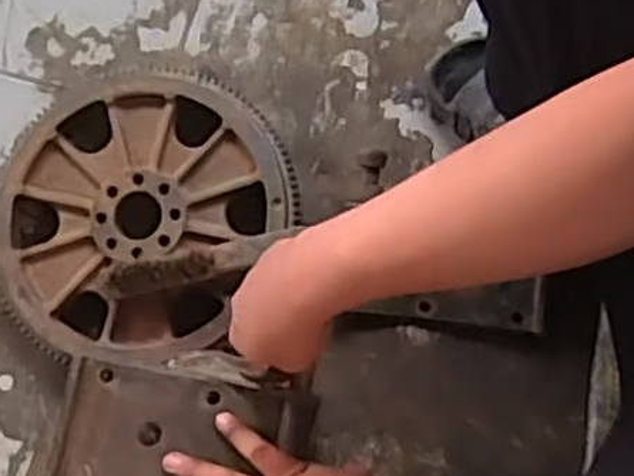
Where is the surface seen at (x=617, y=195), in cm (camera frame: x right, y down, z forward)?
(15.5, -2.2, 46.6)

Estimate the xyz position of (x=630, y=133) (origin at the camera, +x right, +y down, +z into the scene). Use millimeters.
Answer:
(156, -52, 450)

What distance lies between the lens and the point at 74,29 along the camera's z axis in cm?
101.2

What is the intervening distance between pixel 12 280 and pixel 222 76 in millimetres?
299

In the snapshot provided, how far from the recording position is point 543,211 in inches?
19.17

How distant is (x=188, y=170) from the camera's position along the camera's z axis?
3.047 ft

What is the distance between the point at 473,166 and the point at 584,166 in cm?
6.8

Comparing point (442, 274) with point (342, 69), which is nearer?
point (442, 274)

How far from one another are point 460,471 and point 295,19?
0.494 m

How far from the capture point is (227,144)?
0.924 metres

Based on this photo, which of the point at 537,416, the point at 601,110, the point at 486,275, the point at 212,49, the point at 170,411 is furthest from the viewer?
the point at 212,49

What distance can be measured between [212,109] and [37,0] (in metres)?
0.251

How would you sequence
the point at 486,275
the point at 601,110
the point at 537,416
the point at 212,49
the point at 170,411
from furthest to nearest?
the point at 212,49, the point at 537,416, the point at 170,411, the point at 486,275, the point at 601,110

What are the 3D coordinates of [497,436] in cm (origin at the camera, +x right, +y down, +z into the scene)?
(17.5, 19.2, 88.4)

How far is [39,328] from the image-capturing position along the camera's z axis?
3.007ft

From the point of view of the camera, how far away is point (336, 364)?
927 millimetres

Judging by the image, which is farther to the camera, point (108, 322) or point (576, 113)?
point (108, 322)

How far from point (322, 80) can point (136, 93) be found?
0.634 ft

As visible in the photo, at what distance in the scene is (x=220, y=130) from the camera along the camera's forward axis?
0.932 m

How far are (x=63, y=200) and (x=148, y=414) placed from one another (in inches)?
11.35

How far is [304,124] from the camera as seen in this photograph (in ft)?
3.151

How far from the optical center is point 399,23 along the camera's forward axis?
0.959m

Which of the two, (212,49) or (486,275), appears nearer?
(486,275)
